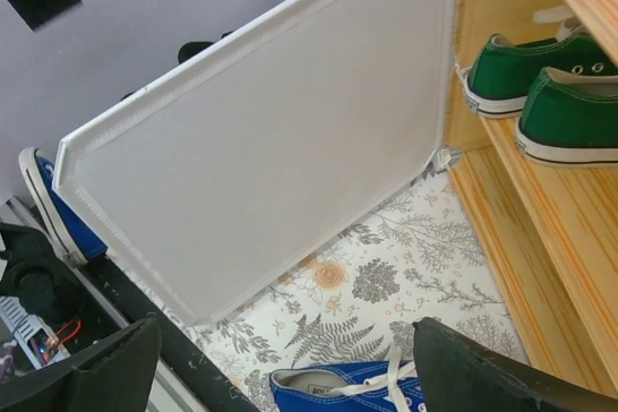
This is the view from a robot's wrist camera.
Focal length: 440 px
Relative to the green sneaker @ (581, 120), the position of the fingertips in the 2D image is lower.
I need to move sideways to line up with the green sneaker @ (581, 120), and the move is 24.4 cm to the right.
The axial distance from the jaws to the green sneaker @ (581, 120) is 24.9 cm.
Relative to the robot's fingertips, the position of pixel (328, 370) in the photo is lower.
